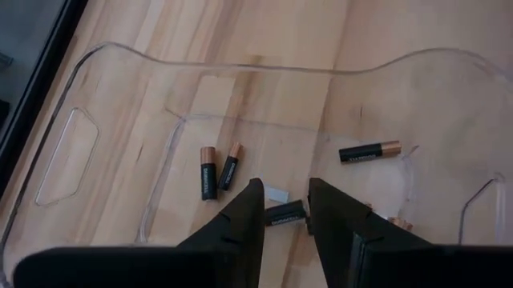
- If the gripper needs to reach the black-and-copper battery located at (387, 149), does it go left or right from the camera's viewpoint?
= right
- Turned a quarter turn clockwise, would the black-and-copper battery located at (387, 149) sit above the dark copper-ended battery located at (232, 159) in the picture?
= no
